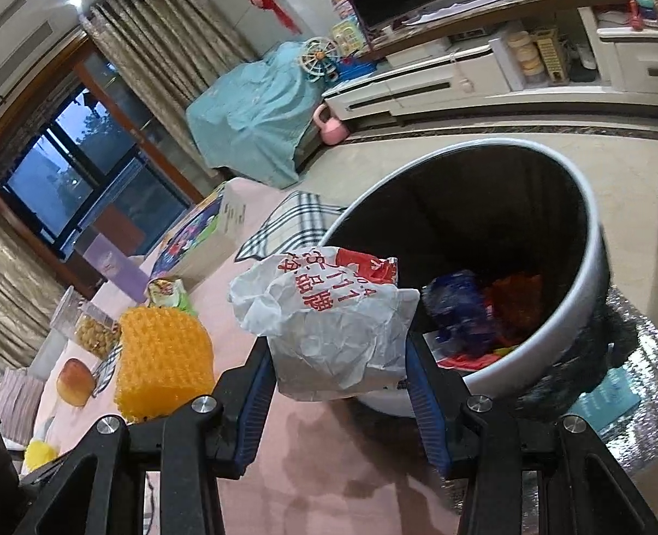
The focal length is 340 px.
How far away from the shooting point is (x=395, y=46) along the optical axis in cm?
117.9

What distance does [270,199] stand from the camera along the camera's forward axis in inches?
22.49

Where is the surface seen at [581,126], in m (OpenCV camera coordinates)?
(0.822, -0.450, 0.791)

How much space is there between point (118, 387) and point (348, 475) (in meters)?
0.131

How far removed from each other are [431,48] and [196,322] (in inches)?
53.83

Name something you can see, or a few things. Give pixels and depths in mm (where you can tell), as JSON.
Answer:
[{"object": "bin", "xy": [588, 283], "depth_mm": 108}, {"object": "paper bag", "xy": [331, 321], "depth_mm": 97}, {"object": "foam net", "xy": [165, 359]}]

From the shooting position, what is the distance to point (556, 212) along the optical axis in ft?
0.608

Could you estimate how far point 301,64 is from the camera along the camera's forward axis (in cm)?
167.9

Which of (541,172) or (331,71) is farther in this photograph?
(331,71)

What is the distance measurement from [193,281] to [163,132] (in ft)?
8.294

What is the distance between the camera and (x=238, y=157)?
81.63 inches

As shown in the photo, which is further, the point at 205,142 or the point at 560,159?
the point at 205,142

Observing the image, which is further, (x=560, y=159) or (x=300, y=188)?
(x=300, y=188)

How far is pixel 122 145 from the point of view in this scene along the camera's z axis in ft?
10.427

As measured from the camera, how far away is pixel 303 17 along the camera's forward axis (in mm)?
1628

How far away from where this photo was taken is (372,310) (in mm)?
101

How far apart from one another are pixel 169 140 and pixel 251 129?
45.06 inches

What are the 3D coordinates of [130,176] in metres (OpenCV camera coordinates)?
(-2.362, -1.049, 3.367)
